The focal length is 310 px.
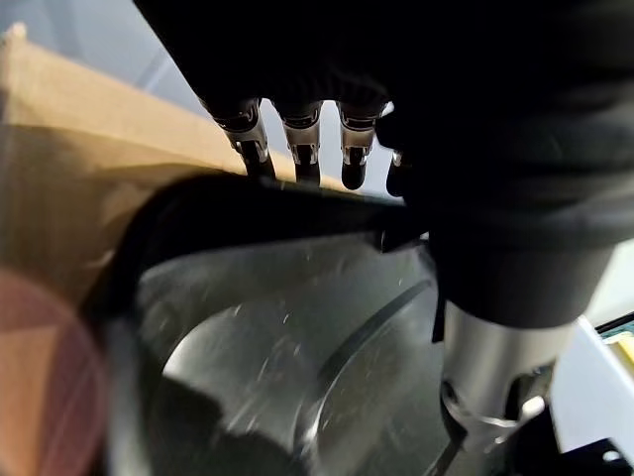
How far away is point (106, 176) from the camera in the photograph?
147 mm

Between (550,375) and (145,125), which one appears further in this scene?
(145,125)

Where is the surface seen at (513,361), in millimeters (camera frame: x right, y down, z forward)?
(43, 24, 71)

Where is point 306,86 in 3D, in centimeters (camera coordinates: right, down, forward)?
(-0.4, -4.1, 7.5)

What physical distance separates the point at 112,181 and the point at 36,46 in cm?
6.6

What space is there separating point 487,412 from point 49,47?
8.77 inches

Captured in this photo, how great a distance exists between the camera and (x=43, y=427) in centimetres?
11.4

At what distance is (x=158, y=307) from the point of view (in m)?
0.15

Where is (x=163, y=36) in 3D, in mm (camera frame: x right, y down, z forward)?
(-35, -49, 68)

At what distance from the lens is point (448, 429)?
3.59 inches

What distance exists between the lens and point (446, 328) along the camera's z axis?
0.08 m

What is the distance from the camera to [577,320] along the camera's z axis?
0.223 ft

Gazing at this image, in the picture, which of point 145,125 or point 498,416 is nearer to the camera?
point 498,416

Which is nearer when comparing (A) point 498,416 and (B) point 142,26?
(A) point 498,416

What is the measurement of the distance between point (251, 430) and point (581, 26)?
0.19 m

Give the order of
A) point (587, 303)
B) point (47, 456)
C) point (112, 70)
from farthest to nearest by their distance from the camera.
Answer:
point (112, 70) > point (47, 456) > point (587, 303)

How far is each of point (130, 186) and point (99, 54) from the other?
0.222 ft

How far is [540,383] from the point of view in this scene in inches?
2.89

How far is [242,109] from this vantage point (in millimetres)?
108

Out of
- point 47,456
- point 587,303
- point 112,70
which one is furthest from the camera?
point 112,70

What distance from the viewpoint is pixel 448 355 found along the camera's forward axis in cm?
8.5

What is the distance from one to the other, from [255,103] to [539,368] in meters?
0.12
